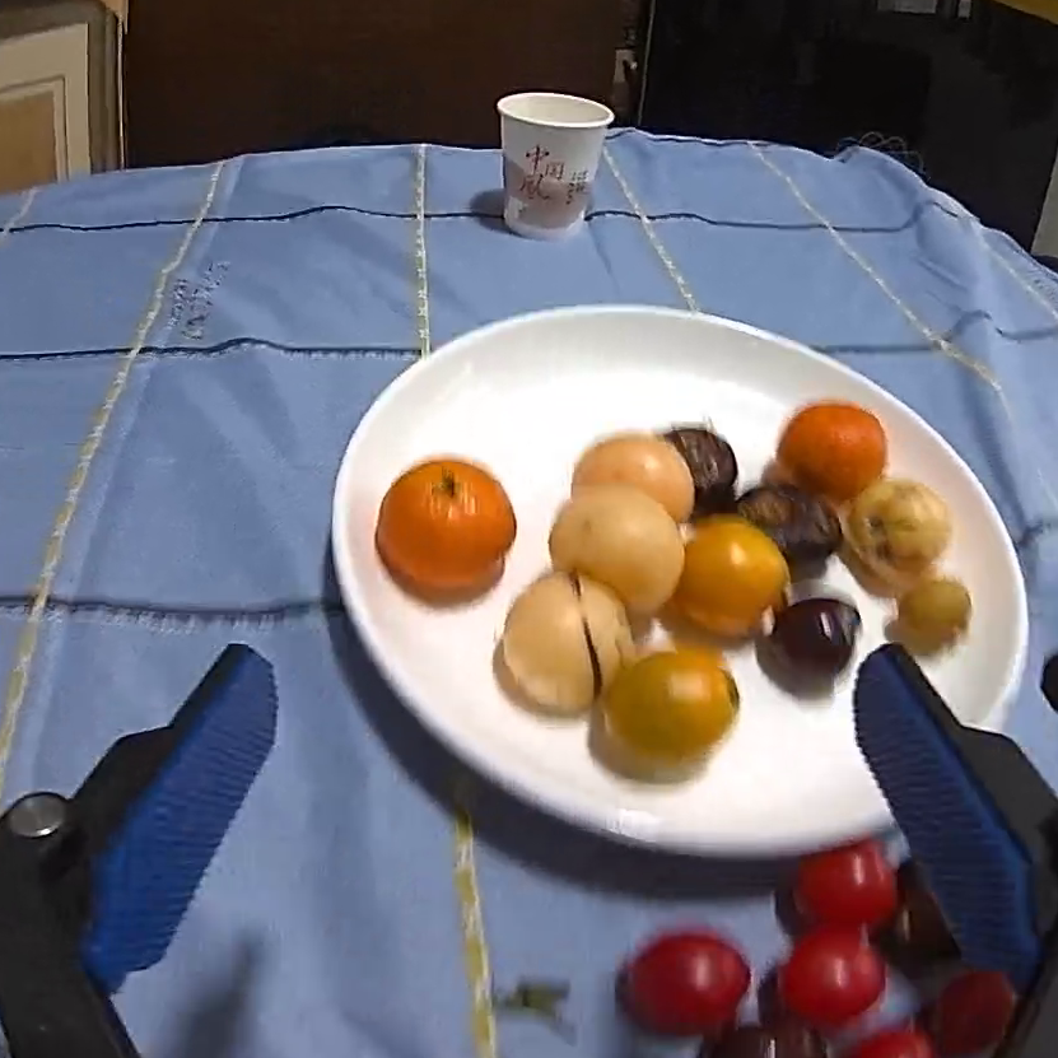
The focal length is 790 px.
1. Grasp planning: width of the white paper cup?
around 0.062m
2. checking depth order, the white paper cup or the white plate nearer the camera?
the white plate
